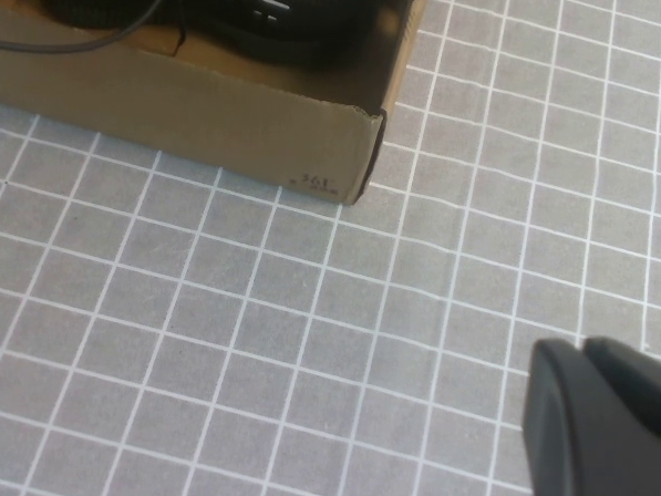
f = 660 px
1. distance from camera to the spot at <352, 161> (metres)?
0.440 metres
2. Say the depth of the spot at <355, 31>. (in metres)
0.564 metres
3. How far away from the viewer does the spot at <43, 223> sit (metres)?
0.476 metres
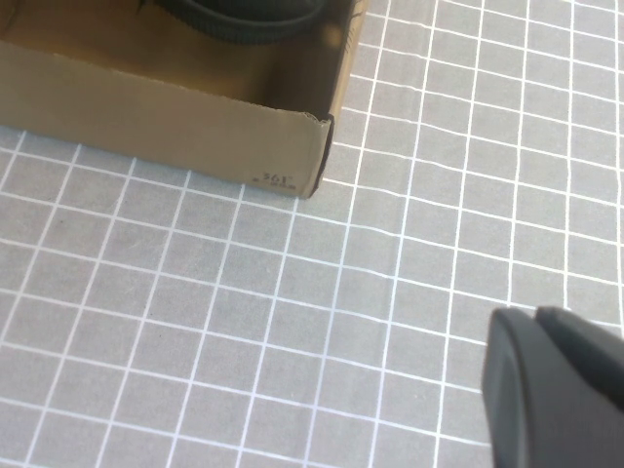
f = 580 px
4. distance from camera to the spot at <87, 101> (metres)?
0.437 metres
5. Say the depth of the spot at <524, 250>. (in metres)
0.510 metres
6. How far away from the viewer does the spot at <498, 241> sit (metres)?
0.511 metres
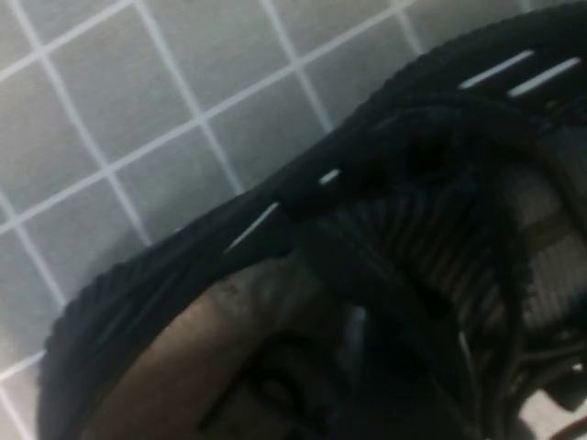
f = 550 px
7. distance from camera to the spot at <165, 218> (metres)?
0.204 metres
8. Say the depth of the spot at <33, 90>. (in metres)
0.201 metres
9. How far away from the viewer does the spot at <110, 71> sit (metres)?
0.199 metres
